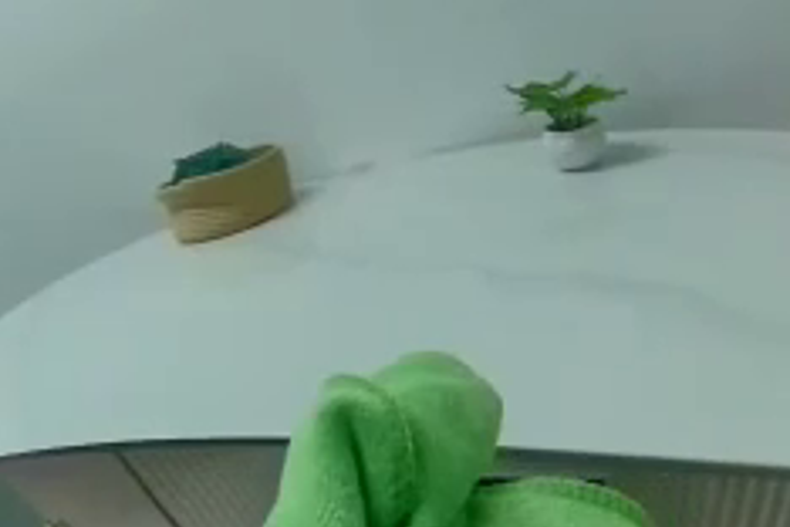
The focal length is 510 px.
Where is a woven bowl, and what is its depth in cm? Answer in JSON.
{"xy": [251, 194], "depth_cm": 66.3}
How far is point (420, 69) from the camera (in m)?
0.646
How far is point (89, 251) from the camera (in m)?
1.110
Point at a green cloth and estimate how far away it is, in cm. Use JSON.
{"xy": [386, 471], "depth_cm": 11.0}
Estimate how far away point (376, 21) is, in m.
0.632
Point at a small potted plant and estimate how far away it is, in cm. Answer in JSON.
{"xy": [572, 126], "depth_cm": 46.0}
